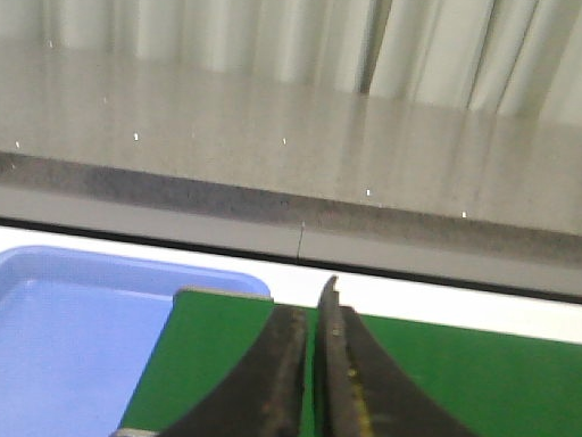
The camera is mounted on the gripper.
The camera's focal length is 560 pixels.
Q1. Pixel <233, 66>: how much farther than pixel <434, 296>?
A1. 56.5cm, approximately.

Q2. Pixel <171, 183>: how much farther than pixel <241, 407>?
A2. 54.2cm, approximately.

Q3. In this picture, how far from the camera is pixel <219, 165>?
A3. Roughly 66.3cm from the viewpoint.

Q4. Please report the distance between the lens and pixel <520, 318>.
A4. Maybe 60.2cm.

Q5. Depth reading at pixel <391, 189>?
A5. Looks like 66.7cm.

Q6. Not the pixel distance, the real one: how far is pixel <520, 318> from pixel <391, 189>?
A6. I get 20.3cm.

